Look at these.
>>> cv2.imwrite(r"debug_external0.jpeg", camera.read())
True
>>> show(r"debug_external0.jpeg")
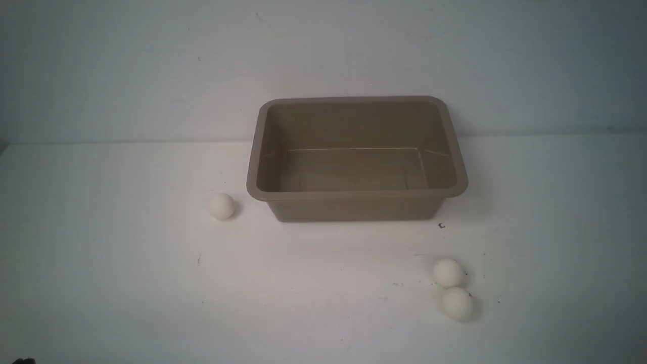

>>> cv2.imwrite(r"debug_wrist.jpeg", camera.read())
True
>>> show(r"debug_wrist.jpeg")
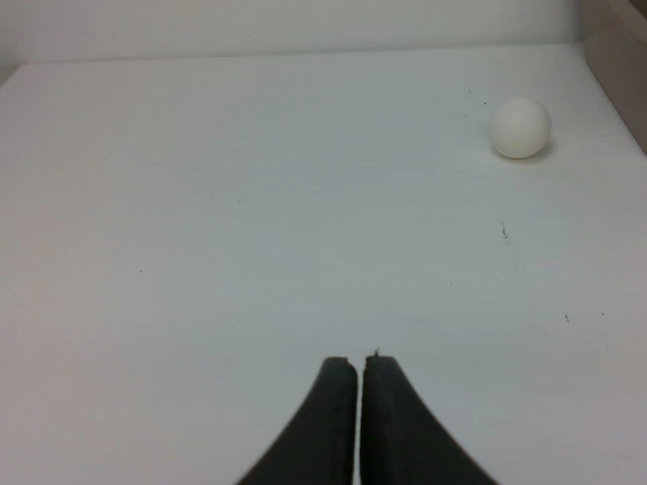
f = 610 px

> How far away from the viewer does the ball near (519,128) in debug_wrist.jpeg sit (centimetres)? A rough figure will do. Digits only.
40
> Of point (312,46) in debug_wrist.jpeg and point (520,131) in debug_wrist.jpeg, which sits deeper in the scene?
point (312,46) in debug_wrist.jpeg
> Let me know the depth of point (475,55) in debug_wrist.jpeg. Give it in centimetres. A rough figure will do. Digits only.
54
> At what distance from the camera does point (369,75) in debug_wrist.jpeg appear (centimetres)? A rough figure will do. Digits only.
52
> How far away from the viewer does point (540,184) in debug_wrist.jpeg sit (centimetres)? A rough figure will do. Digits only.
39
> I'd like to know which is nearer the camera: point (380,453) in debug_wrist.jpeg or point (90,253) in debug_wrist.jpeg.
point (380,453) in debug_wrist.jpeg
